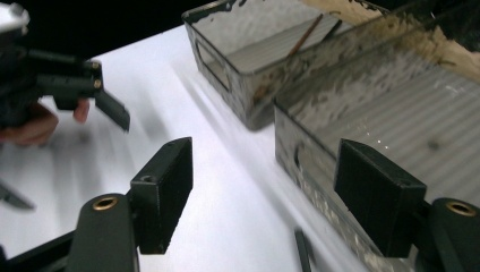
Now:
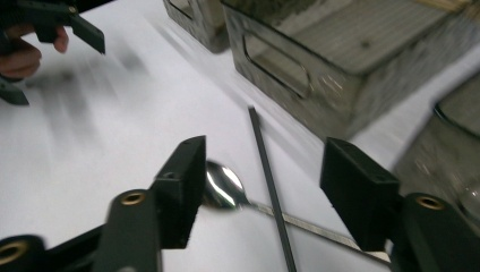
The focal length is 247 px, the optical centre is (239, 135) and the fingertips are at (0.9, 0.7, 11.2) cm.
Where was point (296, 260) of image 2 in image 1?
out of view
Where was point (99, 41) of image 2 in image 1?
[124, 121]
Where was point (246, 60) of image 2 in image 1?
[294, 165]
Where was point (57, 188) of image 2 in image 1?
out of view
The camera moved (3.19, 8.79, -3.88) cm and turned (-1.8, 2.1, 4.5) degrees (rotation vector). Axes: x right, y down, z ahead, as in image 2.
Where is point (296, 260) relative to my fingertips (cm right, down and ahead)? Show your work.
In image 1: out of view, so can't triangulate
Depth by eye ≈ 15.6 cm
Right of the camera = (x − centre x) × depth ÷ focal length = (296 − 239) × 15.6 ÷ 247 = 3.6 cm
Down from the camera = (y − centre y) × depth ÷ focal length = (260 − 135) × 15.6 ÷ 247 = 7.9 cm
From the fingertips = (right, down, depth) − fingertips = (3.6, 7.9, 15.6) − (0.9, 0.7, 11.2) = (2.7, 7.2, 4.4) cm
Between the fingers? no
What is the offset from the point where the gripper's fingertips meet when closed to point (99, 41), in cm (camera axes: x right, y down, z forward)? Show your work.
In image 1: (124, 121)
Lens distortion: small
Without the rotation = (124, 121) rotated by (1.8, -2.1, -4.5) degrees = (112, 122)
Shift in y = 122 − 41 = 81 px
Pixels from centre = 122 − 135 = -13 px
Depth = (focal length × move down − pixels from centre × move ahead) ÷ shift = (247 × 8.79 − (-13) × (-3.88)) ÷ 81 = (2171.13 − 50.44) ÷ 81 = 2120.69 ÷ 81 = 26.2 cm
Right of the camera ≈ -15.1 cm
Down from the camera ≈ -10.1 cm
From the fingertips = (right, down, depth) − fingertips = (-15.1, -10.1, 26.2) − (0.9, 0.7, 11.2) = (-16.0, -10.8, 15.0) cm
Between the fingers? no
